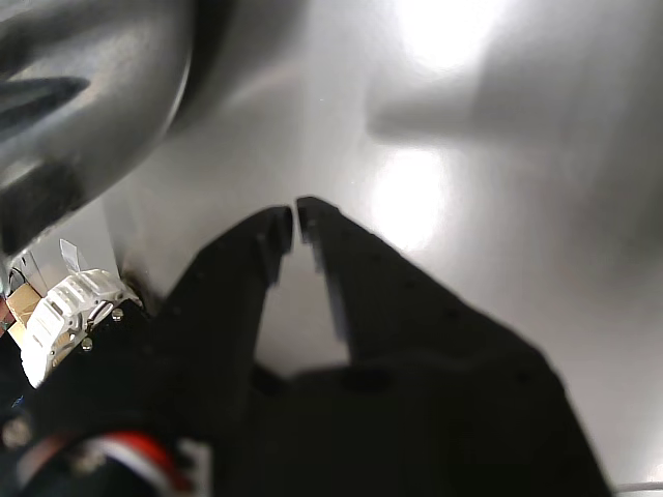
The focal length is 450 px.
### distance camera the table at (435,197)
13.6 cm

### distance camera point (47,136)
9.7 cm

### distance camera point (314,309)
20.4 cm

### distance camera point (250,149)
16.8 cm

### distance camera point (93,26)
9.1 cm

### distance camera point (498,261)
13.5 cm

